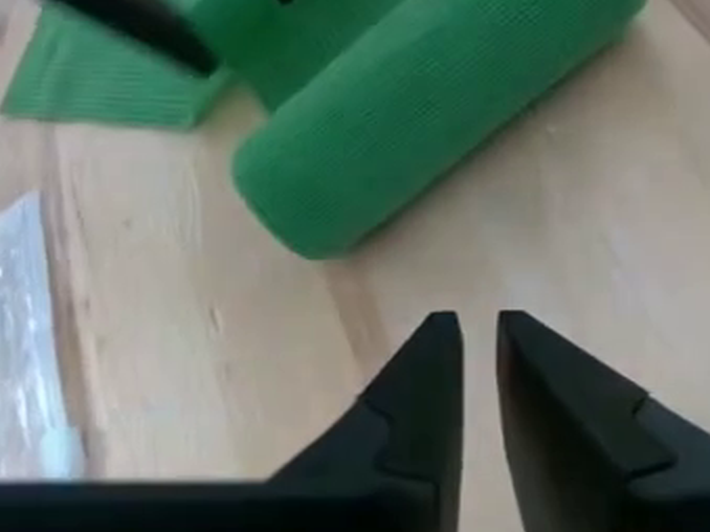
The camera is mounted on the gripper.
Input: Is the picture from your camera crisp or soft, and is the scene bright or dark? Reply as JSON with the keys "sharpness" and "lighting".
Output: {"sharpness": "soft", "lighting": "bright"}
Input: In terms of depth, which comes first from the camera: the spot near 107,57 or the spot at 202,139?
Output: The spot at 202,139
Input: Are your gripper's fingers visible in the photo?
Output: Yes, they are.
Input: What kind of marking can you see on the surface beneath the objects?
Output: Wood grain
